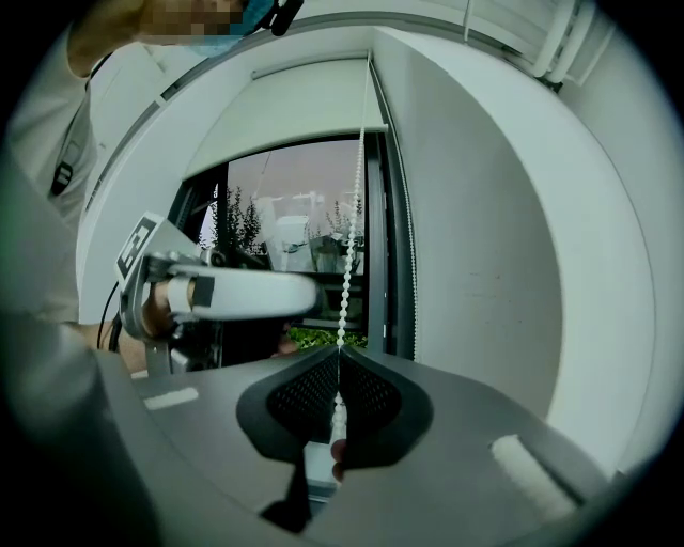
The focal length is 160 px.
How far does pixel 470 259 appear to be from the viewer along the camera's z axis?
121 millimetres

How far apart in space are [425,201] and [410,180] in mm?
97

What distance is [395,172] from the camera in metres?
0.319

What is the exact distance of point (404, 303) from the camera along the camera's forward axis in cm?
26.3

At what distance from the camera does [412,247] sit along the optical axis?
28.2 cm

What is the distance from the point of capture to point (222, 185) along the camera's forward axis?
55.9cm

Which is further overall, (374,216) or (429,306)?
(374,216)

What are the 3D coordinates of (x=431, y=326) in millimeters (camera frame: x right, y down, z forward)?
(122, 78, 200)

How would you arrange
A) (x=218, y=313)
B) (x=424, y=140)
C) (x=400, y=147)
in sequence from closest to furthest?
(x=218, y=313) < (x=424, y=140) < (x=400, y=147)

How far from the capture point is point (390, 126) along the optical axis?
0.355 metres

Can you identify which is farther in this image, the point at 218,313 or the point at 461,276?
the point at 461,276

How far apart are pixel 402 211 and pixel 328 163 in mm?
395

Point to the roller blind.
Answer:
(288,108)

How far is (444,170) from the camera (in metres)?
0.153

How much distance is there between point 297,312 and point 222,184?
30.97 inches

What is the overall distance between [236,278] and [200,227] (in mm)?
708

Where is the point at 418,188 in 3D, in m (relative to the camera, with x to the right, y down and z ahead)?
(0.132, -0.142, 0.249)

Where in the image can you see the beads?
[347, 267]

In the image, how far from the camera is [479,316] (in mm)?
104
